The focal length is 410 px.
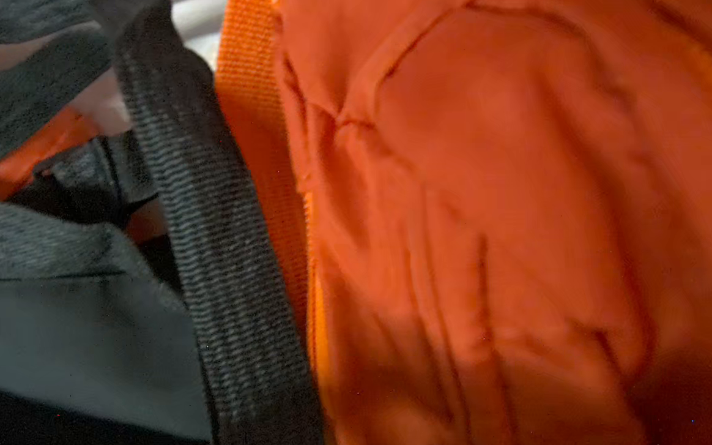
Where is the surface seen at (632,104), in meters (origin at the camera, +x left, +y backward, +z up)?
(-0.044, -0.072, 0.017)

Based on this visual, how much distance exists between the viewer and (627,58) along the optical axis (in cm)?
7.2

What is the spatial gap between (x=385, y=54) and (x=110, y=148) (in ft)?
0.333

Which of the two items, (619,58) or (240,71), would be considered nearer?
(619,58)

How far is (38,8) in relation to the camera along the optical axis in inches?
6.08

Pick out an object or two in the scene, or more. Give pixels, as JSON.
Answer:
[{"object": "black strap", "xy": [251, 340]}]

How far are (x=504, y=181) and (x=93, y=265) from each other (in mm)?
117

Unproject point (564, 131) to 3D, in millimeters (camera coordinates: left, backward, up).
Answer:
(-35, -74, 14)

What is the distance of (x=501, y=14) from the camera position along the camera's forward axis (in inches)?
3.21

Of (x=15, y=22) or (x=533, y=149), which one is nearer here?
(x=533, y=149)

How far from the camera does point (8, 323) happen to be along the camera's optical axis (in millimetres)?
124

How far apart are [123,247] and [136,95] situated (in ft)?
0.139

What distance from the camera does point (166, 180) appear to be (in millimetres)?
91

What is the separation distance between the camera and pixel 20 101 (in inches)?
4.82

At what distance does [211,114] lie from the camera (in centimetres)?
10.4

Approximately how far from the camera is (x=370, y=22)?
9.4 cm

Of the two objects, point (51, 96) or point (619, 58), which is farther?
point (51, 96)
